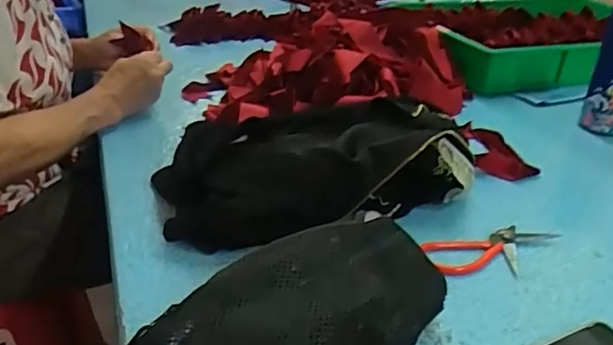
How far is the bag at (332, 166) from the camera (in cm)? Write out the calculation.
Opposite edges: (157, 193), (467, 141)
True span ≈ 34.7 cm
Span in the image = √((467 − 157)² + (193 − 141)²) = 314 px
Focal length ≈ 550 px
Distance from the camera = focal length × true span / span in the image = 550 × 34.7 / 314 = 60.8 cm
